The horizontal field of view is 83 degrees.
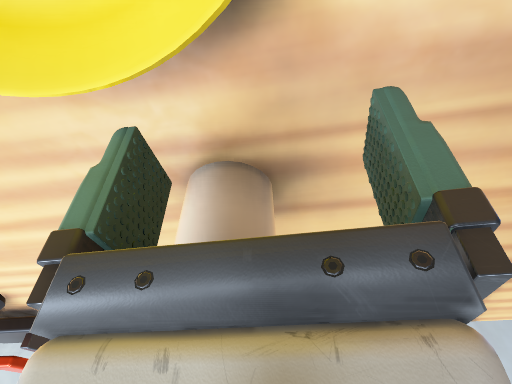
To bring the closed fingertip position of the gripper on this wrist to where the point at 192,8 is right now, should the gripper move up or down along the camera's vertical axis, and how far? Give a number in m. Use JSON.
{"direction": "up", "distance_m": 0.038}

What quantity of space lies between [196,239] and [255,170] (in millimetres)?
73

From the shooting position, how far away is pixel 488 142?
206 mm

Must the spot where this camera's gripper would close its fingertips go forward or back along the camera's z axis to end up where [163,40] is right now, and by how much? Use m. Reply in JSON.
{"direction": "back", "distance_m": 0.029}

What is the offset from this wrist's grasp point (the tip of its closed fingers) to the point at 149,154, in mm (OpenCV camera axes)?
(-47, 5, 0)

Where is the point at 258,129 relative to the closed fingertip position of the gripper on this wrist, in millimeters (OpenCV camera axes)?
(2, -20, 67)

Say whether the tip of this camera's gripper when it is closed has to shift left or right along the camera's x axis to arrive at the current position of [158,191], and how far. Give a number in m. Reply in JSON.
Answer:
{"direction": "left", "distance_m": 0.045}

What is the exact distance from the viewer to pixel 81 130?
0.197 metres

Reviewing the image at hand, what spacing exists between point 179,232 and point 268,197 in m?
0.070

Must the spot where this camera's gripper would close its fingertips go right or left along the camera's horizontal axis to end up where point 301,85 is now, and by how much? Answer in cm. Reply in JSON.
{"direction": "right", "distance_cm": 2.7}

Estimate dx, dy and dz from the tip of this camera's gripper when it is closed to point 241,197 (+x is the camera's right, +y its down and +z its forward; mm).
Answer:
(-10, 26, 71)

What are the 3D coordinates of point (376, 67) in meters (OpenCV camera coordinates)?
(0.067, -0.069, 0.162)

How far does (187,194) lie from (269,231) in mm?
69

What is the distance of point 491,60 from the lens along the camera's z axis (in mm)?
159

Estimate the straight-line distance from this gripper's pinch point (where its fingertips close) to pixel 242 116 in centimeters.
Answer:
6.5

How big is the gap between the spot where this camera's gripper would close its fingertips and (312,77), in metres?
0.066

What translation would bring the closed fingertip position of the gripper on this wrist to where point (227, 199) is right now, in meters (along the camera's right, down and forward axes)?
(-0.019, 0.027, 0.067)

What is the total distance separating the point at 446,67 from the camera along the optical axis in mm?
162

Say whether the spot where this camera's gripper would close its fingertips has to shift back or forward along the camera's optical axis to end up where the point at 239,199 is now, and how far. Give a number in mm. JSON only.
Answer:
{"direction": "forward", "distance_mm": 69}

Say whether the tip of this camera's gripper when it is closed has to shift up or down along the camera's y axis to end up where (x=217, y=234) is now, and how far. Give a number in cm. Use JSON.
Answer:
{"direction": "down", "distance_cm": 4.8}
